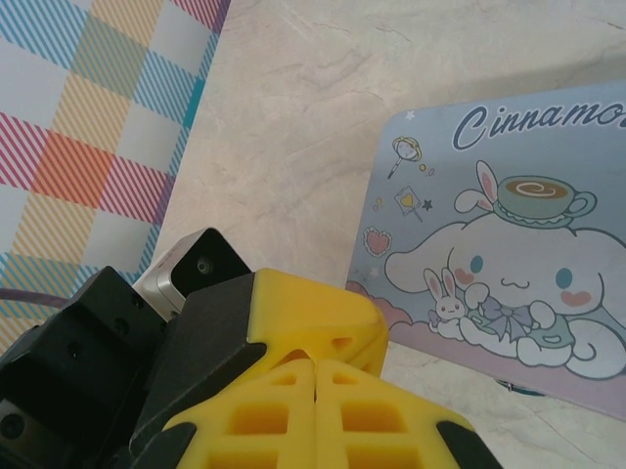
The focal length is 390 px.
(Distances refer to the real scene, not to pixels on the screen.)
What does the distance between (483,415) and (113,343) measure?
0.686 ft

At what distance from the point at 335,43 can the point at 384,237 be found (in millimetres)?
276

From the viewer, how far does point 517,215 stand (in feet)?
0.551

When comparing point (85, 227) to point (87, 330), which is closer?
point (87, 330)

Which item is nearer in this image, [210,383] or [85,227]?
[210,383]

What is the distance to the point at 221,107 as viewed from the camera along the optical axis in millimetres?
540

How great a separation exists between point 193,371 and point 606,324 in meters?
0.145

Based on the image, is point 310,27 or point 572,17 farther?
point 310,27

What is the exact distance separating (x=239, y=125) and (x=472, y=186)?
37.2 centimetres

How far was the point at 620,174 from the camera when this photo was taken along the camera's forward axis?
146 millimetres

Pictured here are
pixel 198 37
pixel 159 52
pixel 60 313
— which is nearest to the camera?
pixel 60 313

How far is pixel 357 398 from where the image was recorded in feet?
0.235

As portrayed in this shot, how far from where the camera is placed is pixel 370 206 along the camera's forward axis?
22.5 cm

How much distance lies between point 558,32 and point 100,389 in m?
0.317

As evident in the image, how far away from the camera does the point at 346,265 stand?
0.323m

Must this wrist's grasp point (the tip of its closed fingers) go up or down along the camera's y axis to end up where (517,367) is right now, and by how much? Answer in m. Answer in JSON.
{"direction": "down", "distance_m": 0.019}

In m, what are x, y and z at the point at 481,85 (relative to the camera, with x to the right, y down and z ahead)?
(0.126, -0.109, 0.277)

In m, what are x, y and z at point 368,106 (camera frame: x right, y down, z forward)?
(0.054, -0.117, 0.348)

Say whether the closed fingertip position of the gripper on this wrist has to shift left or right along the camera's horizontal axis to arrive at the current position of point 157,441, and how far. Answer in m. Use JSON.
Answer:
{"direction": "left", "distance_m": 0.025}

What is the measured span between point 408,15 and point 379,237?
0.239 meters

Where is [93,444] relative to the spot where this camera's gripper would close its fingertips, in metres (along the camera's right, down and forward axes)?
(-0.063, 0.025, 0.017)

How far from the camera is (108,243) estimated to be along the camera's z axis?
0.595 meters

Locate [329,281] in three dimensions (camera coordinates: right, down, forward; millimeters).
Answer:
(18, 40, 332)

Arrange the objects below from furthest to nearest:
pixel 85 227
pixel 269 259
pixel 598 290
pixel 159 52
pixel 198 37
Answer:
pixel 198 37
pixel 159 52
pixel 85 227
pixel 269 259
pixel 598 290

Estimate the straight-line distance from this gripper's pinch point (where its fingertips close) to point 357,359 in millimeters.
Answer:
18

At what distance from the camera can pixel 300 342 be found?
9.7 cm

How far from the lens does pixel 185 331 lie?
4.49 inches
